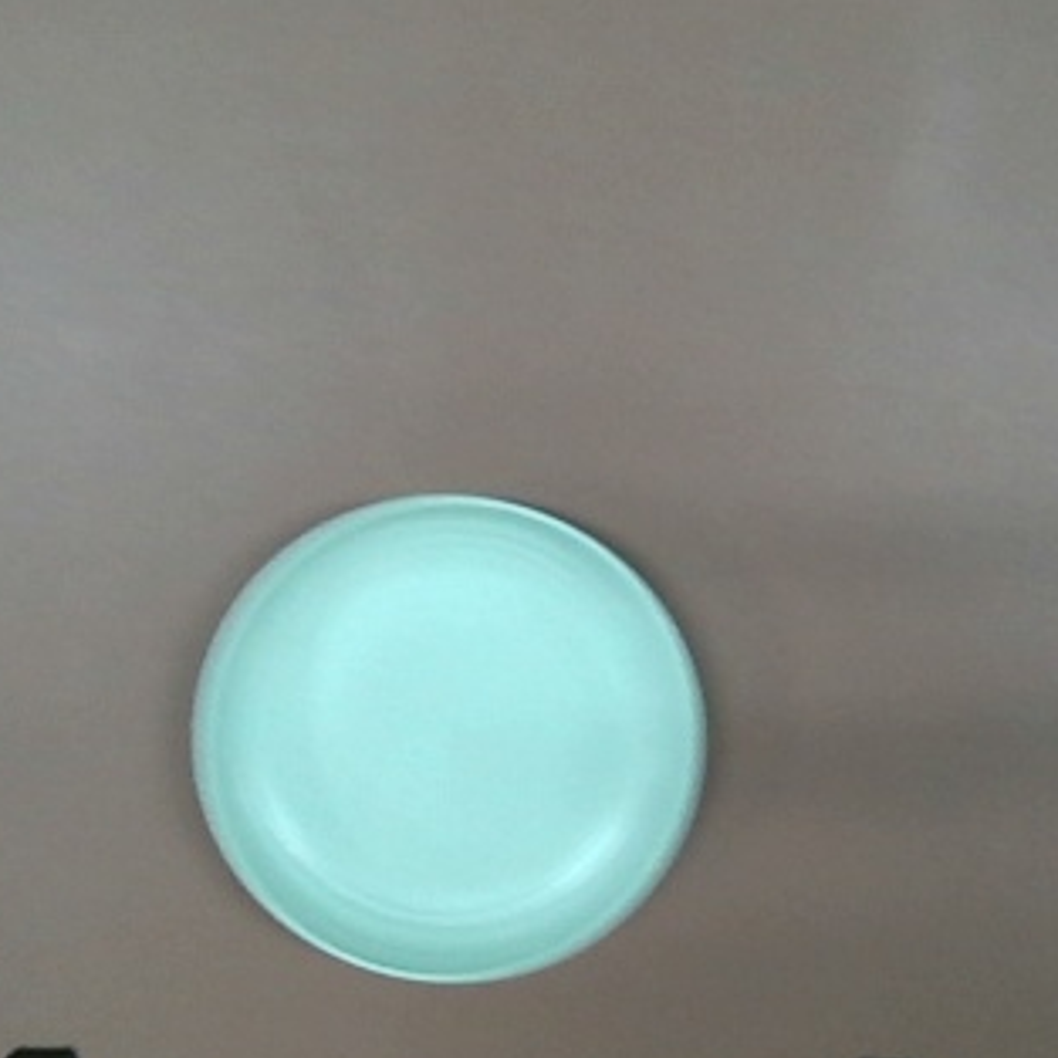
Check whether the width of the green plate is under 0.4 metres.
Answer: yes
I'd like the distance from the camera to the green plate. Use a full sentence.
Answer: The photo places the green plate at a depth of 0.544 metres.
